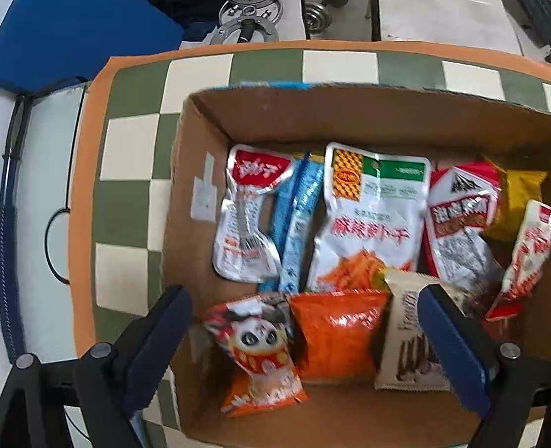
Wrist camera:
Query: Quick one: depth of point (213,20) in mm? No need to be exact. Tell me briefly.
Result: The z-distance from the camera to point (213,20) is 610 mm.
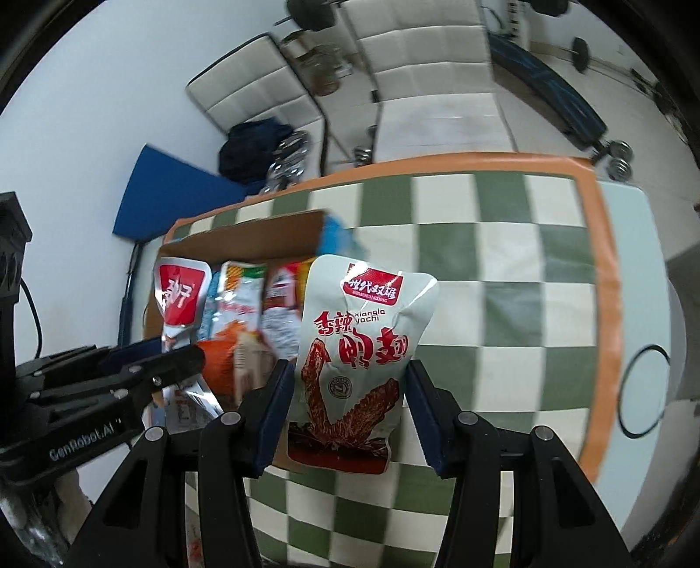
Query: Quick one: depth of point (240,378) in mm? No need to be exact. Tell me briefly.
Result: The z-distance from the camera to point (240,378) is 336 mm.
